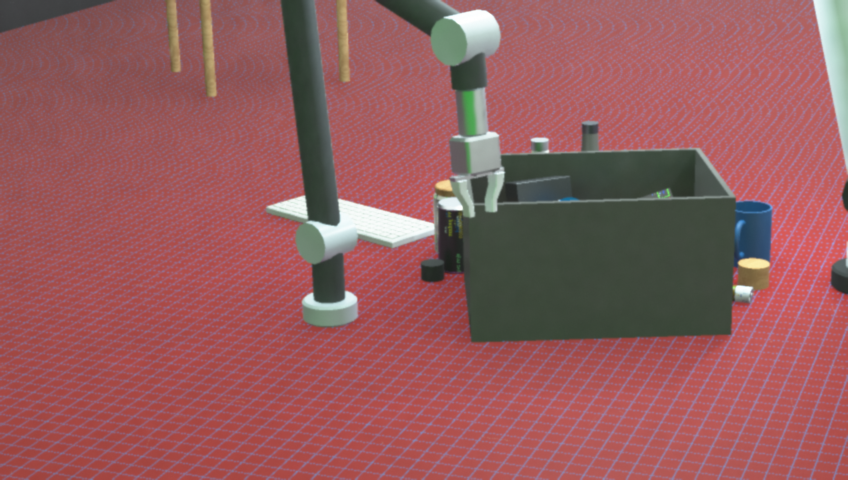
For this image, determine the depth of the mug @ 752,231. (in feet) approx. 8.7 feet
If you measured straight from the keyboard @ 366,222 to the cap @ 432,270 with a ruler, what would you get? (in feet) approx. 1.1 feet
Checking: how far is the cap @ 432,270 from my camera right now? (in feet) approx. 8.7 feet
Please verify whether the lens is less than 14 feet from the cylinder @ 753,273. (yes/no) yes
